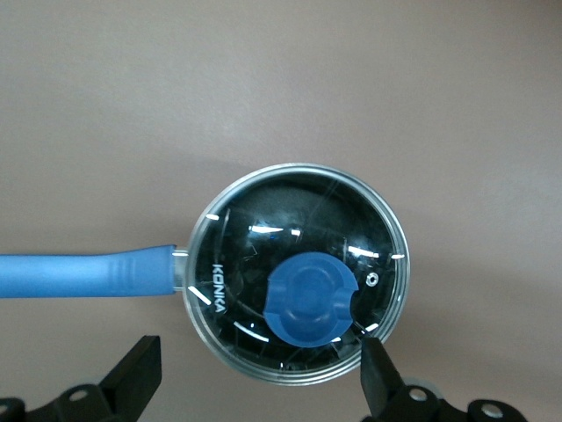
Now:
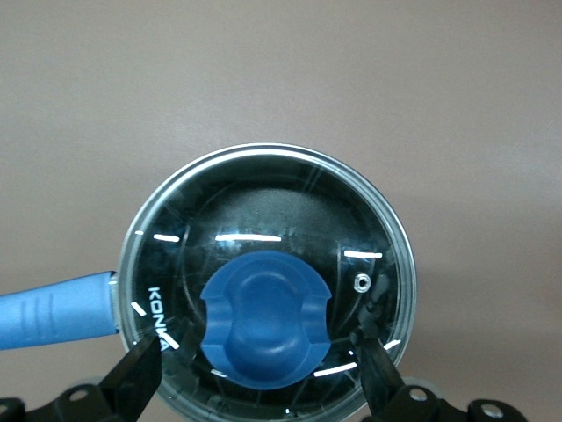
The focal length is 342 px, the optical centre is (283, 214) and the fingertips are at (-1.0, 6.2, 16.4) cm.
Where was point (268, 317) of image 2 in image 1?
[310, 298]
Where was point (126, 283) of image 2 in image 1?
[192, 257]
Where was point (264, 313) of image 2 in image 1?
[308, 295]
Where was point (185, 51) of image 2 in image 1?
[242, 60]
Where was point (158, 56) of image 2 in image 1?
[218, 60]
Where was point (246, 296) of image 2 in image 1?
[297, 282]
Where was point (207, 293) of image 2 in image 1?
[274, 277]
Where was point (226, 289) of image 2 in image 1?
[286, 276]
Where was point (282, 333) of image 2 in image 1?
[318, 310]
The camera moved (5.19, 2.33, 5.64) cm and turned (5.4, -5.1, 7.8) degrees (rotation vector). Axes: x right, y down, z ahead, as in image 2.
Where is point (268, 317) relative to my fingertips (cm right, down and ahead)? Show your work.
Same point in image 1: (310, 298)
Lens distortion: small
With the camera's turn undone = (310, 298) rotated by (-5.4, 5.1, -7.8) degrees = (356, 328)
Parallax in x = 356 - 268 = 88 px
Pixels from centre = 356 - 283 = 73 px
Depth = (focal length × move right - pixels from centre × move ahead) / parallax = (342 × 5.19 - 73 × 5.64) / 88 = (1774.98 - 411.72) / 88 = 1363.26 / 88 = 15.5 cm
Right of the camera = (x - centre x) × depth / focal length = (268 - 283) × 15.5 / 342 = -0.7 cm
Down from the camera = (y - centre y) × depth / focal length = (317 - 214) × 15.5 / 342 = 4.7 cm
From the fingertips = (right, down, depth) - fingertips = (-0.7, 4.7, 15.5) - (-1.0, 6.2, 16.4) = (0.3, -1.5, -0.9) cm
Between the fingers? maybe
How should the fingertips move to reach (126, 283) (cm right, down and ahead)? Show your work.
Same point in image 1: (192, 257)
Lens distortion: small
With the camera's turn undone = (192, 257) rotated by (-5.4, 5.1, -7.8) degrees = (231, 299)
Parallax in x = 231 - 126 = 105 px
Pixels from centre = 231 - 283 = -52 px
Depth = (focal length × move right - pixels from centre × move ahead) / parallax = (342 × 5.19 - (-52) × 5.64) / 105 = (1774.98 - (-293.28)) / 105 = 2068.26 / 105 = 19.7 cm
Right of the camera = (x - centre x) × depth / focal length = (126 - 283) × 19.7 / 342 = -9.0 cm
Down from the camera = (y - centre y) × depth / focal length = (283 - 214) × 19.7 / 342 = 4.0 cm
From the fingertips = (right, down, depth) - fingertips = (-9.0, 4.0, 19.7) - (-1.0, 6.2, 16.4) = (-8.0, -2.2, 3.3) cm
Between the fingers? no
